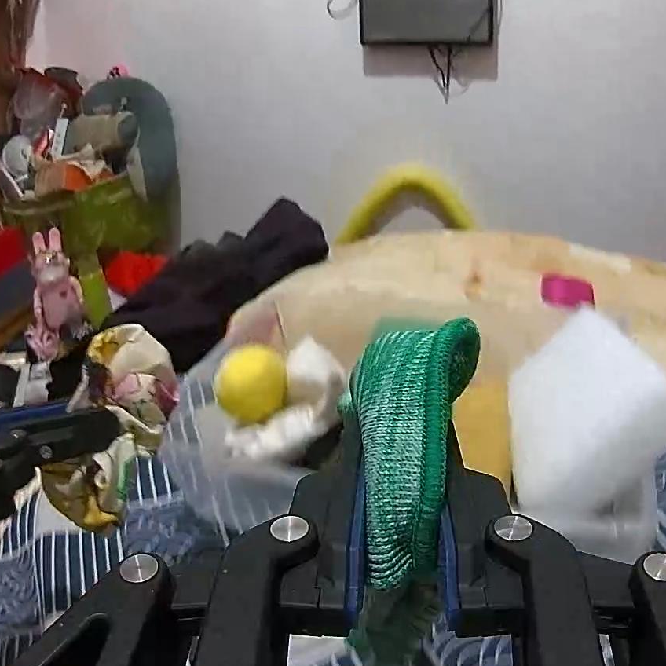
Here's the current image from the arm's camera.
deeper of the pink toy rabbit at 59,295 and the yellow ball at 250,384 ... the pink toy rabbit
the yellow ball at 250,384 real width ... 4.4 cm
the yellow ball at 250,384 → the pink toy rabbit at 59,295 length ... 94.1 cm
